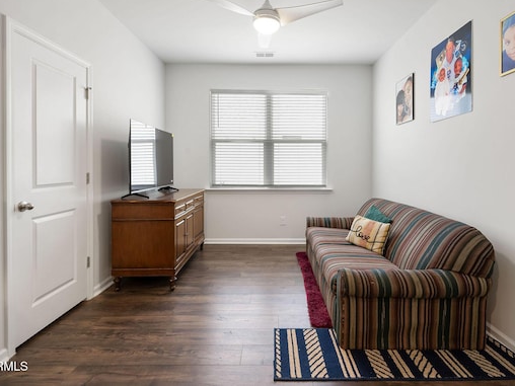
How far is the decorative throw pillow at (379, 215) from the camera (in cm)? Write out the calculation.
Edges: (368, 207), (391, 222)
Physical size ≈ 28.4 cm
Apparent size = sqrt((391 - 368)^2 + (222 - 207)^2) = 27 px
Focal length ≈ 310 px
Depth = focal length * physical size / apparent size = 310 * 28.4 / 27 = 326.1 cm
